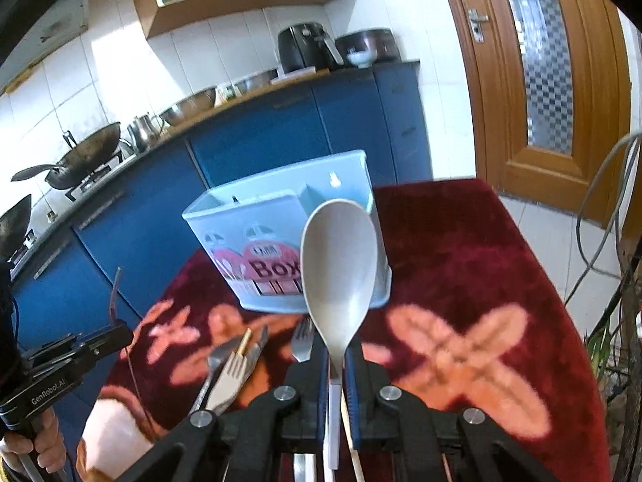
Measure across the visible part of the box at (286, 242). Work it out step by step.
True size ≈ 15.8 cm
Edges: (270, 171), (302, 313)
Apparent size = sqrt((302 - 270)^2 + (313 - 171)^2) = 146 px
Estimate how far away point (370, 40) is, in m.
0.964
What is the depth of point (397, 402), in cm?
7.4
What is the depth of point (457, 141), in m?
1.307
